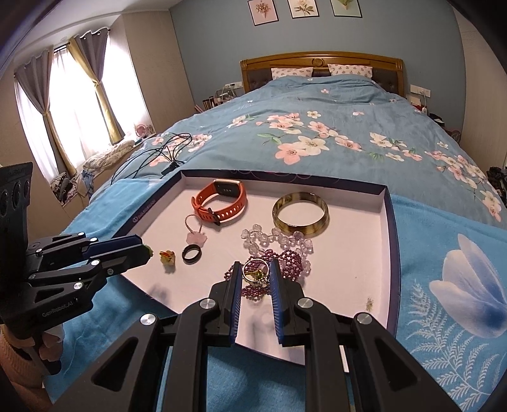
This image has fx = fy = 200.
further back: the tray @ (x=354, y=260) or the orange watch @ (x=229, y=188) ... The orange watch.
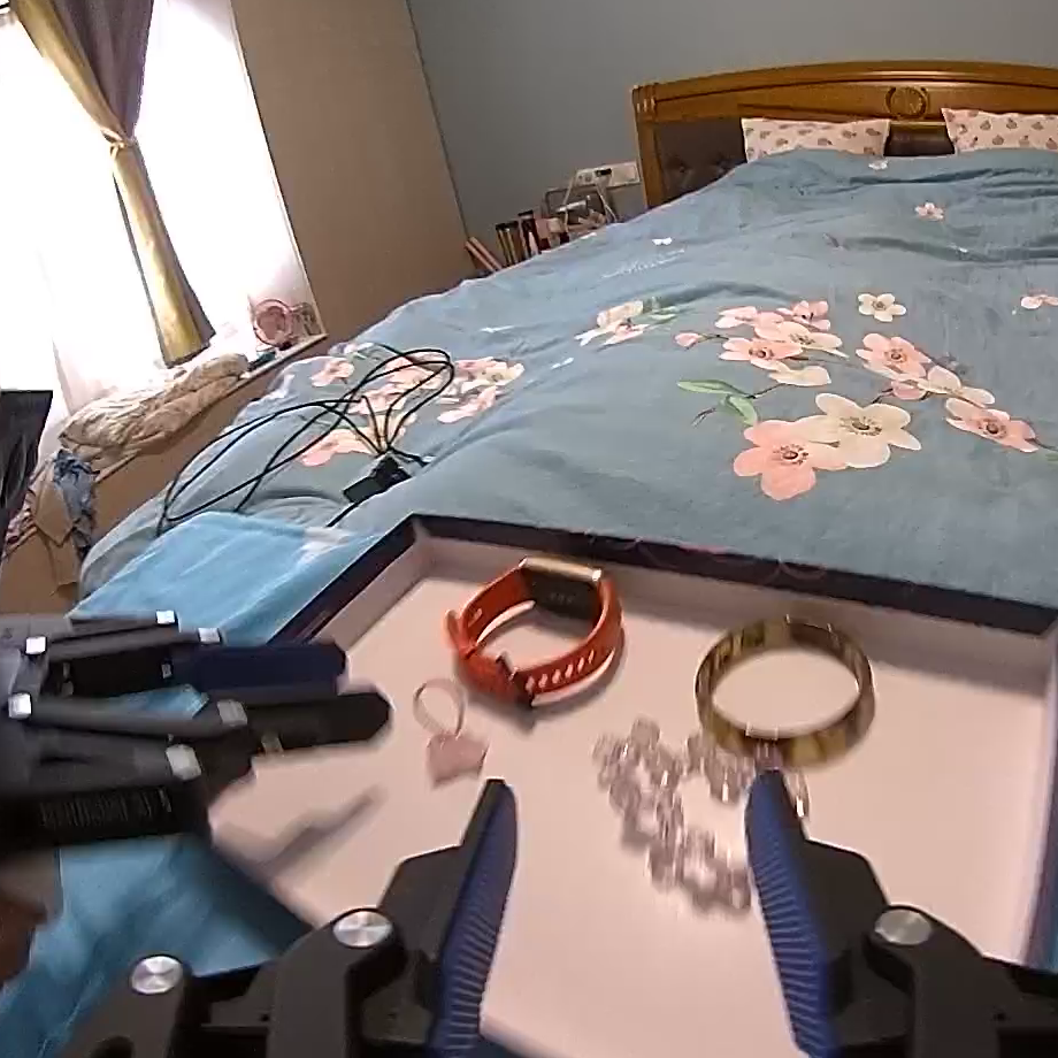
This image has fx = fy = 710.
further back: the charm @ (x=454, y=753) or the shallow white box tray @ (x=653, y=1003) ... The charm.
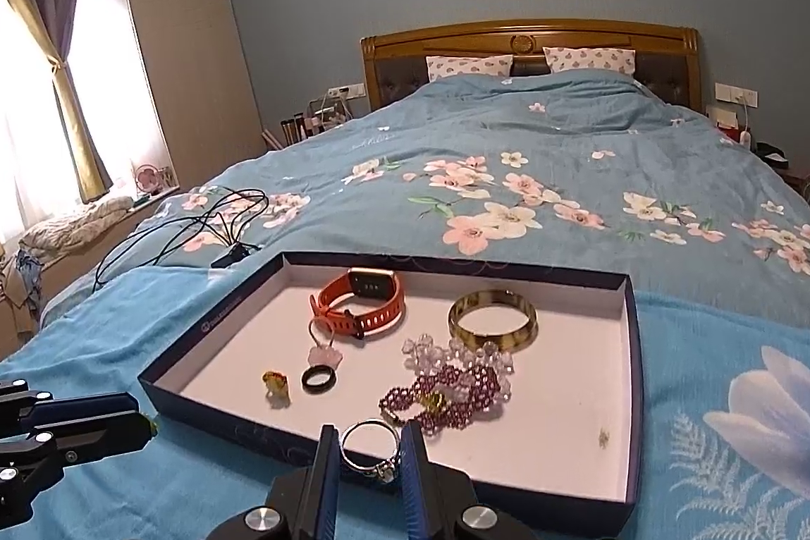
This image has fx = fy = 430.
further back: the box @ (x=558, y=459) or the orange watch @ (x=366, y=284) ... The orange watch.
